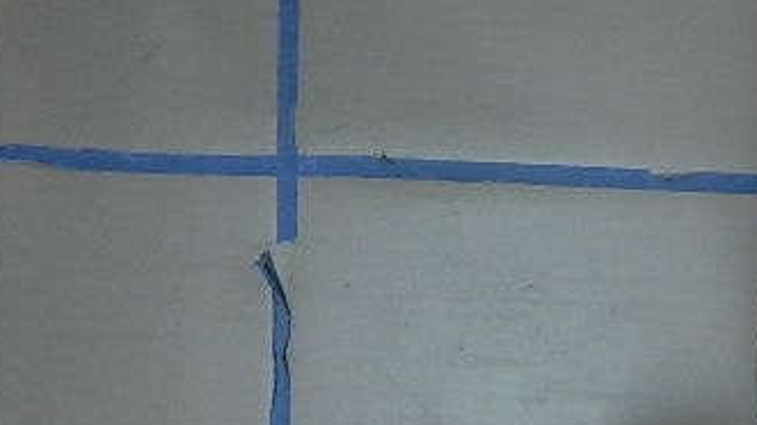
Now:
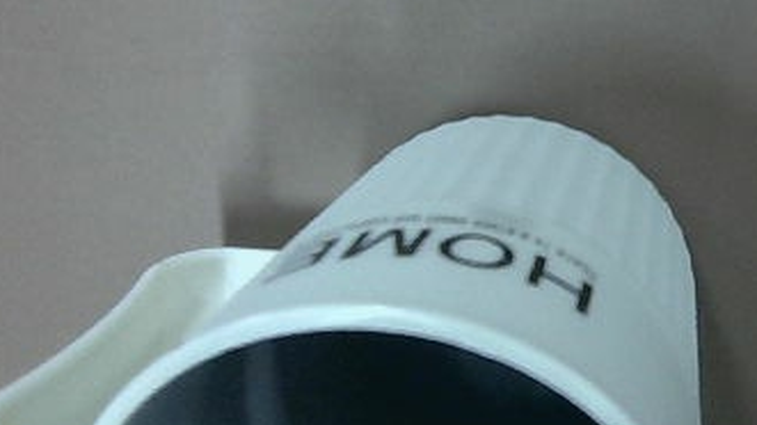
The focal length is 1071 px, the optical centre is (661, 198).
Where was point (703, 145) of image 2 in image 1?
out of view
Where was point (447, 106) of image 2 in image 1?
out of view
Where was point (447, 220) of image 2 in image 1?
out of view
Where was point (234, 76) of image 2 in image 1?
out of view
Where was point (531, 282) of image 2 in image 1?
out of view
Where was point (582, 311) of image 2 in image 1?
out of view
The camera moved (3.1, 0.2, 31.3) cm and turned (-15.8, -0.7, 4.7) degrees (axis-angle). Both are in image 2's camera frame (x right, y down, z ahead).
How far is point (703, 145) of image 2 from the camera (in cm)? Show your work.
Same point in image 1: out of view, so can't triangulate
Depth by eye ≈ 22.7 cm
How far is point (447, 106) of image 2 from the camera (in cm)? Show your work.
Same point in image 1: out of view, so can't triangulate
Depth by eye ≈ 22.7 cm
